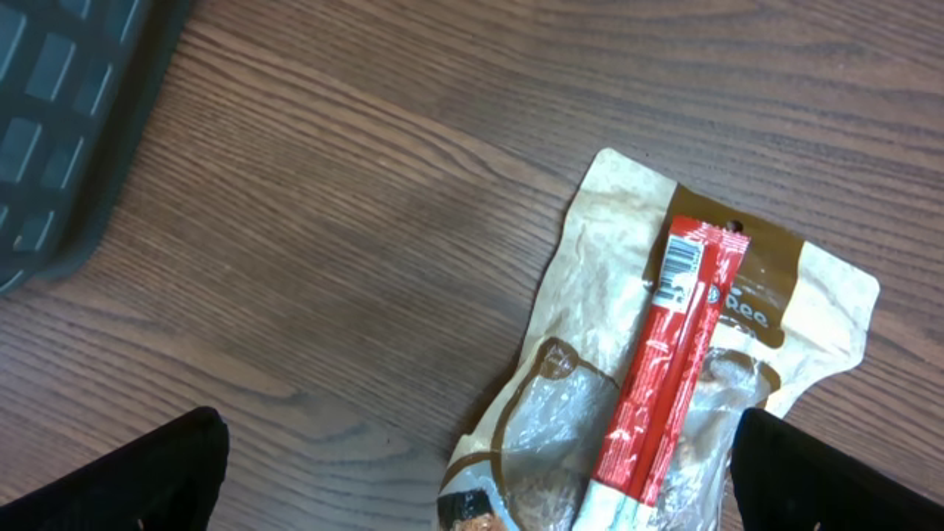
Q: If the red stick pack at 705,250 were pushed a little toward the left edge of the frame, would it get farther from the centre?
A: No.
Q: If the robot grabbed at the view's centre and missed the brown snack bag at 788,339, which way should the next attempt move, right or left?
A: Right.
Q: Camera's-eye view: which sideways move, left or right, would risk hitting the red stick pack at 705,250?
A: Right.
